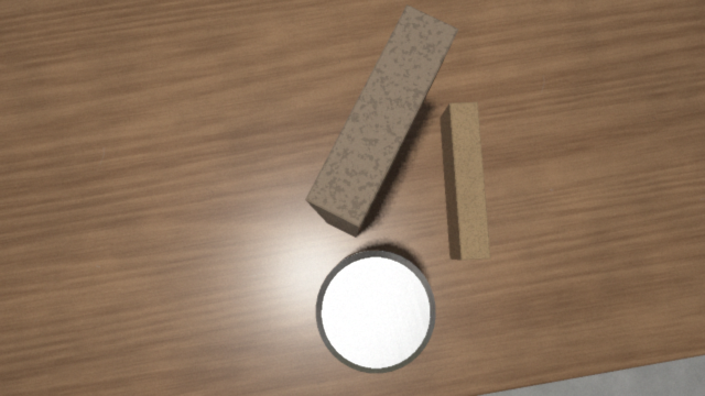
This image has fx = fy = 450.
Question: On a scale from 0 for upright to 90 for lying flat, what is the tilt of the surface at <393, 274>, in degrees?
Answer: 90

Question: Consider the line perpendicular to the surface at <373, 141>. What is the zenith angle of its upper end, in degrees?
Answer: 0

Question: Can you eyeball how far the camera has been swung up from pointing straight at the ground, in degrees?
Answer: 7

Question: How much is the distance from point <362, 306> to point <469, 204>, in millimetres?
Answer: 132

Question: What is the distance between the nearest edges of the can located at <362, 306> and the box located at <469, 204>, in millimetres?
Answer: 39

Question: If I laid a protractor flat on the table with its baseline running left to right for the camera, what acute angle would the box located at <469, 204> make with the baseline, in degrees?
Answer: 87

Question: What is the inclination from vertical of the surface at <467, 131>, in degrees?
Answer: 90

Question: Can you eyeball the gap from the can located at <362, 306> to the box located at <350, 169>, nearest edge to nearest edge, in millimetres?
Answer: 11

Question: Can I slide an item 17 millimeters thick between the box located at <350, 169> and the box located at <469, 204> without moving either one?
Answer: Yes

